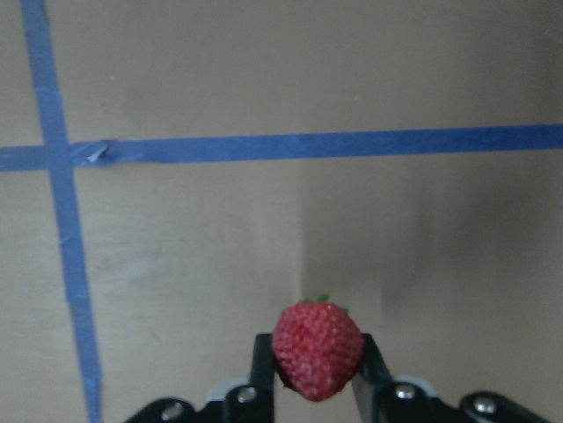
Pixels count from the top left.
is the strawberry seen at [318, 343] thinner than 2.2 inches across yes
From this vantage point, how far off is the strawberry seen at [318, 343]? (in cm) Roughly 12.7 centimeters.
